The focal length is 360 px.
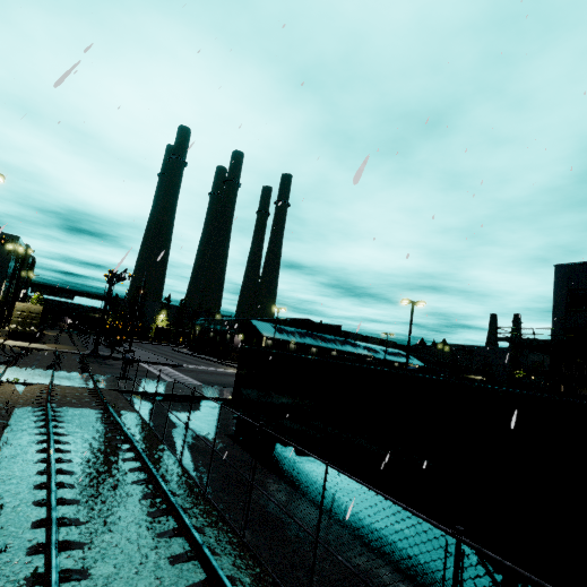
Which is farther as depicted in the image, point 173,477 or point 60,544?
point 173,477

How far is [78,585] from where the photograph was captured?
15.4 ft

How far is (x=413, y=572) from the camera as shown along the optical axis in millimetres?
7363

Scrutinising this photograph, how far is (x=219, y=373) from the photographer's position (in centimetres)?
4231

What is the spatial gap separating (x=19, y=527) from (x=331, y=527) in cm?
643

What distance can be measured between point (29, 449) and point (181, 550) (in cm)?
586

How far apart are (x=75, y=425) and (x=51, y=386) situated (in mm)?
7037

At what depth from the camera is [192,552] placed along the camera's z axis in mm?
5762

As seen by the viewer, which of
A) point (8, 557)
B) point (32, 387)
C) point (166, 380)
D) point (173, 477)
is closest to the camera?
point (8, 557)

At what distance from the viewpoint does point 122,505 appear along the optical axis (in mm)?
7039

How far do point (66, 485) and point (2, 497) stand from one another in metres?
1.05

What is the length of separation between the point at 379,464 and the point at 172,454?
6.21 metres

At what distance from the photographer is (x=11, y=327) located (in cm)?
3801

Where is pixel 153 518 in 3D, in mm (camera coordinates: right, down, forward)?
(-2691, 4321, 6748)

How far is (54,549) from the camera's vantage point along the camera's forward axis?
499 centimetres

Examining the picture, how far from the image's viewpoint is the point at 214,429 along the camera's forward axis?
1632 centimetres

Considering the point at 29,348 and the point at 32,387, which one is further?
the point at 29,348

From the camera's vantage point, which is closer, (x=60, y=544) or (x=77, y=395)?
(x=60, y=544)

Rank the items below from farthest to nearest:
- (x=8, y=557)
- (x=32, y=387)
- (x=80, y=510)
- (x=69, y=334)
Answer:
1. (x=69, y=334)
2. (x=32, y=387)
3. (x=80, y=510)
4. (x=8, y=557)

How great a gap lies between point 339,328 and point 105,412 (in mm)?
62294

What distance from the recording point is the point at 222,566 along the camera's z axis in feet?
18.5

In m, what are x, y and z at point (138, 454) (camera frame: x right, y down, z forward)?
(-4.27, 4.45, 9.71)

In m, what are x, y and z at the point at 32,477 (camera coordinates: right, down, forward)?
(-5.59, 3.97, 7.48)
